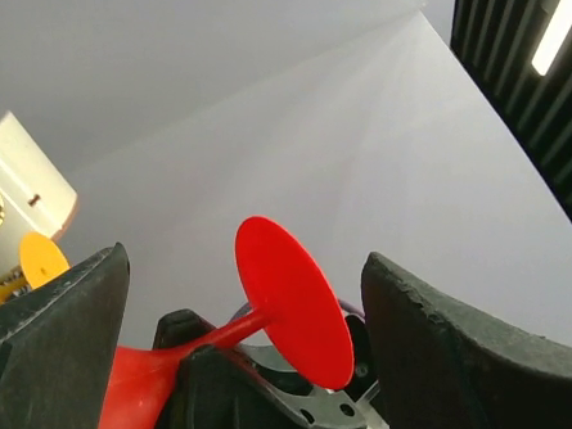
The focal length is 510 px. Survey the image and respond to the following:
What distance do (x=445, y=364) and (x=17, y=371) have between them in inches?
2.71

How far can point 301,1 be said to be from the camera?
908 millimetres

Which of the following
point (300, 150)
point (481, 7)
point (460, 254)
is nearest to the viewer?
point (460, 254)

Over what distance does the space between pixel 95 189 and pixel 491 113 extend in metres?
0.798

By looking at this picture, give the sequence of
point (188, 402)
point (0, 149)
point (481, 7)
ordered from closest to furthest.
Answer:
point (188, 402)
point (0, 149)
point (481, 7)

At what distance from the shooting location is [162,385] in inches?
6.75

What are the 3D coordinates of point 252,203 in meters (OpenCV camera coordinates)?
(-0.065, -0.022, 0.962)

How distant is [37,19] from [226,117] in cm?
41.2

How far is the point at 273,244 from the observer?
18.1 centimetres

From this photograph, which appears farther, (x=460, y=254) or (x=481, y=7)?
(x=481, y=7)

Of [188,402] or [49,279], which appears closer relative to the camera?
[188,402]

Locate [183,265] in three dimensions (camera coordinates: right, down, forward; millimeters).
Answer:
(-198, 97, 963)

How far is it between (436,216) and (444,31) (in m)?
1.017

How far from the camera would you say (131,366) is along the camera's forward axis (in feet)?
0.536

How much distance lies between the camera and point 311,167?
0.951 meters

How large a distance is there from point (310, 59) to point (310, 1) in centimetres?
13.4

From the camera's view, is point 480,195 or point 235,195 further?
point 235,195

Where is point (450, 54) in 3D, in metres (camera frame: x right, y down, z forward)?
(0.308, -0.301, 0.951)

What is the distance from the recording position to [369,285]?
0.443 ft

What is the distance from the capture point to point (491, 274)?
32.30 inches

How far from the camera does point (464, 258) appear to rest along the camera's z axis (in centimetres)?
83.6

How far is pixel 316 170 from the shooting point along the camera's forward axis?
37.29 inches

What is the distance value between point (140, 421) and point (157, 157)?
0.936 meters
